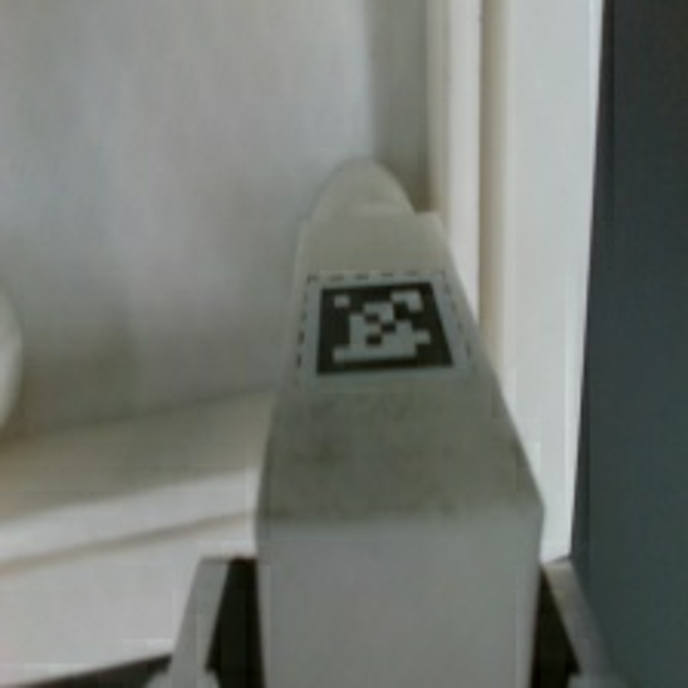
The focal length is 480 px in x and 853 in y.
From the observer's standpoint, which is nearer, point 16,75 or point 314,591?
point 314,591

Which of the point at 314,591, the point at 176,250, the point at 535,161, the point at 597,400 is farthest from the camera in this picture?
the point at 597,400

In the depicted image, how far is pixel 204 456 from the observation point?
0.13 meters

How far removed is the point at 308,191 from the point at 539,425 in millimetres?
70

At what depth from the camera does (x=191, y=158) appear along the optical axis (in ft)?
0.43

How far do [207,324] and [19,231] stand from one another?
0.05 m

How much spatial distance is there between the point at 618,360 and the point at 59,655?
17.0cm

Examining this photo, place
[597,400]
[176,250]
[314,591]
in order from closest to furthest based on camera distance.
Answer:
[314,591]
[176,250]
[597,400]

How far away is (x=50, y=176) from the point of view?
0.13 m

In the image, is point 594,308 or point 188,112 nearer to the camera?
point 188,112

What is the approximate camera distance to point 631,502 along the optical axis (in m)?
0.17

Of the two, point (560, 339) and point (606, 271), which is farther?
point (606, 271)

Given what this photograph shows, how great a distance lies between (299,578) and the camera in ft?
0.20

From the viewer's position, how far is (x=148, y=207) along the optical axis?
0.434 ft

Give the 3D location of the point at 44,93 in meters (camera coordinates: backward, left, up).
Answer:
(-0.124, 0.078, 0.035)

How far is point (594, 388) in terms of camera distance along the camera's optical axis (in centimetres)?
15.4

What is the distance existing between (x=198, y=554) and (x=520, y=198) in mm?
94

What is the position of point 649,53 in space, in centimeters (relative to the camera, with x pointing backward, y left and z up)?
(-13.2, -8.2, 4.4)

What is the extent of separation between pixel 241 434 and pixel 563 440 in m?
0.09

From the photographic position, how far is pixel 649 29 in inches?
5.15

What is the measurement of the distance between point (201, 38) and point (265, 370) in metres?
0.05

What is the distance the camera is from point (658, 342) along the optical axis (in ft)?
0.50

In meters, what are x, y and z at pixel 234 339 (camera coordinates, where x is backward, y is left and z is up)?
(-0.142, 0.033, 0.000)
